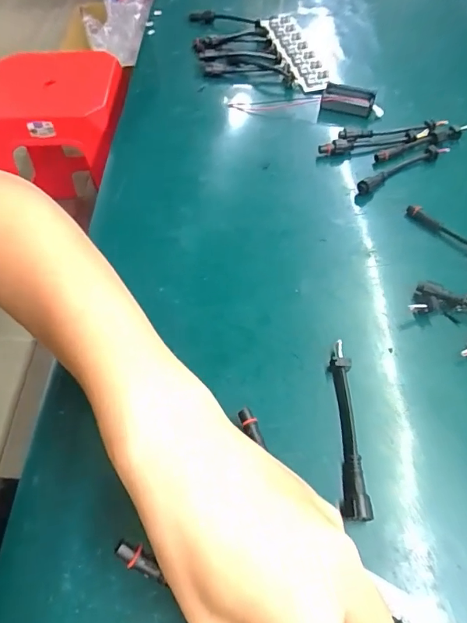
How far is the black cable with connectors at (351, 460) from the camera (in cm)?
26.9
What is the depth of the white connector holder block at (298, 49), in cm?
53.1
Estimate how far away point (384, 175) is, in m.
0.400
